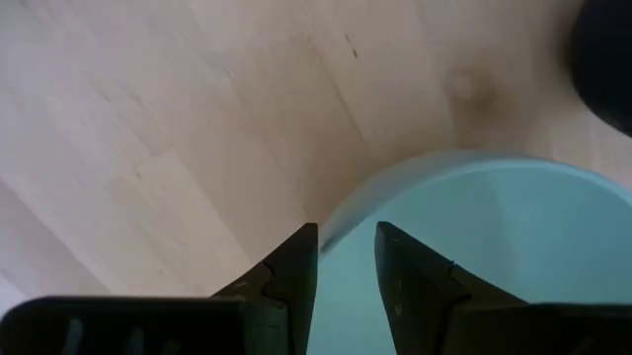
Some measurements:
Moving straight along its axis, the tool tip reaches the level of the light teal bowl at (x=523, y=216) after 5.7 centimeters.
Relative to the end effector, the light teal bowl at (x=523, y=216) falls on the right.
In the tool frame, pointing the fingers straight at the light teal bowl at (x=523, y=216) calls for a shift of 10.0 centimeters to the right and 2.1 centimeters down.
